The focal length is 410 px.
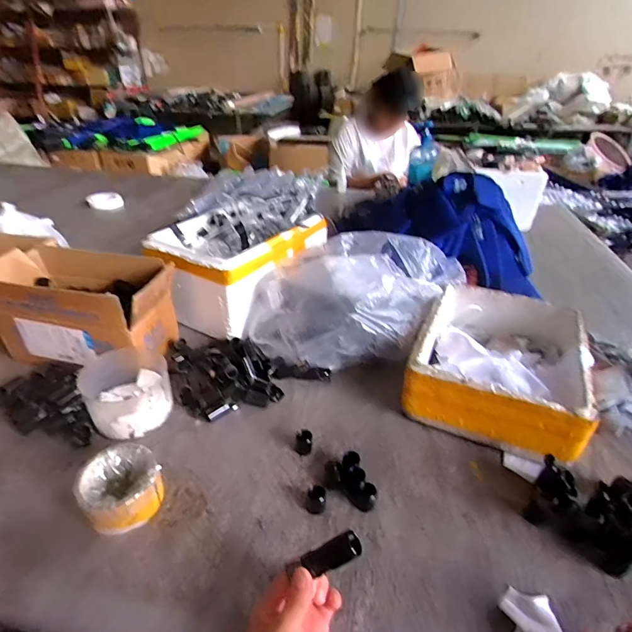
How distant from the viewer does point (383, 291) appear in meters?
0.65

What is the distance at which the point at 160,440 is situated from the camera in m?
0.57

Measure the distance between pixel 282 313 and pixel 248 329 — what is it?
87 millimetres

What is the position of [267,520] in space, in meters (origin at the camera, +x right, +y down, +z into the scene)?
(-0.057, 0.241, 0.476)

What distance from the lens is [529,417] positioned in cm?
50.7

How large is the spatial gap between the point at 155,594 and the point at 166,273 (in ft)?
1.45

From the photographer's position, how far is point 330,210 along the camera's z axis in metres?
1.61

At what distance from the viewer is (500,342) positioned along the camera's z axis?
69.9 cm

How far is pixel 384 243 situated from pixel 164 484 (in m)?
0.52

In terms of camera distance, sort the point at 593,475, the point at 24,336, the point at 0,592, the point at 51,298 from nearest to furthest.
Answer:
1. the point at 0,592
2. the point at 593,475
3. the point at 51,298
4. the point at 24,336

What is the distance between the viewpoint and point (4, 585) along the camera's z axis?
0.41 metres

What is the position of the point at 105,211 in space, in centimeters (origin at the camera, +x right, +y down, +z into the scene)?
(-70.2, -35.0, 135.2)

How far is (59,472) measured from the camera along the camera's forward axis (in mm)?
517

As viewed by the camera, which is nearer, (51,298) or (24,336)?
(51,298)

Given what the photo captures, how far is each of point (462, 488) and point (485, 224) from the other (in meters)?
0.55

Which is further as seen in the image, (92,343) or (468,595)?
(92,343)

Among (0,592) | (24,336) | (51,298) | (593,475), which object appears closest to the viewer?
(0,592)

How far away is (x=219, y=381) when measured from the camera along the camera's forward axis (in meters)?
0.64

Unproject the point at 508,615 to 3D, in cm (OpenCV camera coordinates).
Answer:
(18.7, 29.0, 39.3)

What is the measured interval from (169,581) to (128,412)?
23.7 cm

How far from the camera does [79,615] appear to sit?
390 mm

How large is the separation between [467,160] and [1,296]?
1.23 m

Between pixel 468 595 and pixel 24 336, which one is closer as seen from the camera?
pixel 468 595
